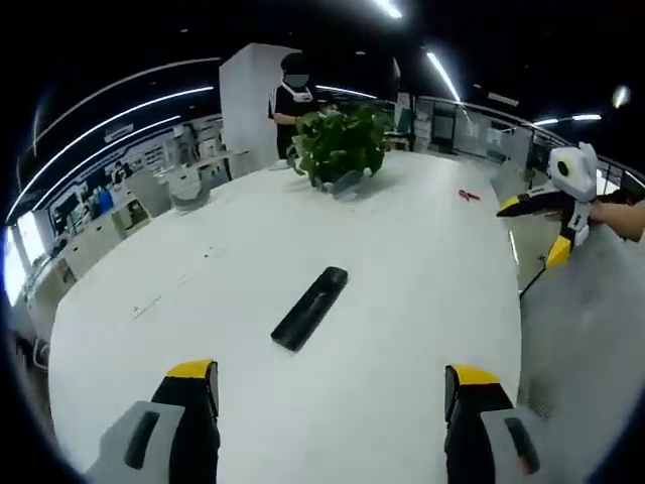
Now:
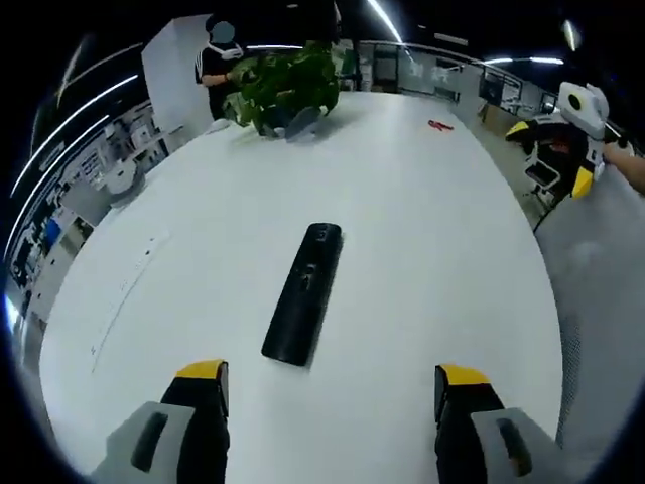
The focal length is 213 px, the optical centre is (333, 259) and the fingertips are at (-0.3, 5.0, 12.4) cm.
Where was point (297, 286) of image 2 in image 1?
[307, 303]
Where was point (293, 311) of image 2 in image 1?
[300, 316]
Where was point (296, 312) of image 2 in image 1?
[301, 317]
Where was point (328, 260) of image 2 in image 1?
[332, 292]
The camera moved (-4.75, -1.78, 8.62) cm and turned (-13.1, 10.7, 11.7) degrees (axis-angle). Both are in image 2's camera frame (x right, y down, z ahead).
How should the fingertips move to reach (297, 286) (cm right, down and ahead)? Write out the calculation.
Match in image 1: (307, 303)
Lens distortion: small
Without the rotation = (307, 303) rotated by (13.1, -10.7, -11.7) degrees = (271, 263)
Parallax in x = 271 − 297 = -26 px
Pixels from centre = 271 − 333 = -62 px
Depth = (focal length × move right − pixels from centre × move ahead) / parallax = (213 × (-4.75) − (-62) × 8.62) / (-26) = (-1011.75 − (-534.44)) / (-26) = -477.31 / (-26) = 18.4 cm
Right of the camera = (x − centre x) × depth / focal length = (297 − 333) × 18.4 / 213 = -3.1 cm
Down from the camera = (y − centre y) × depth / focal length = (286 − 259) × 18.4 / 213 = 2.3 cm
From the fingertips = (right, down, depth) − fingertips = (-3.1, 2.3, 18.4) − (-0.3, 5.0, 12.4) = (-2.8, -2.7, 6.0) cm
Between the fingers? no
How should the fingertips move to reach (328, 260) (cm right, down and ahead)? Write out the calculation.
Match in image 1: (332, 292)
Lens distortion: small
Without the rotation = (332, 292) rotated by (13.1, -10.7, -11.7) degrees = (294, 247)
Parallax in x = 294 − 328 = -34 px
Pixels from centre = 294 − 333 = -39 px
Depth = (focal length × move right − pixels from centre × move ahead) / parallax = (213 × (-4.75) − (-39) × 8.62) / (-34) = (-1011.75 − (-336.18)) / (-34) = -675.57 / (-34) = 19.9 cm
Right of the camera = (x − centre x) × depth / focal length = (328 − 333) × 19.9 / 213 = -0.5 cm
Down from the camera = (y − centre y) × depth / focal length = (260 − 259) × 19.9 / 213 = 0.1 cm
From the fingertips = (right, down, depth) − fingertips = (-0.5, 0.1, 19.9) − (-0.3, 5.0, 12.4) = (-0.2, -4.9, 7.5) cm
Between the fingers? no
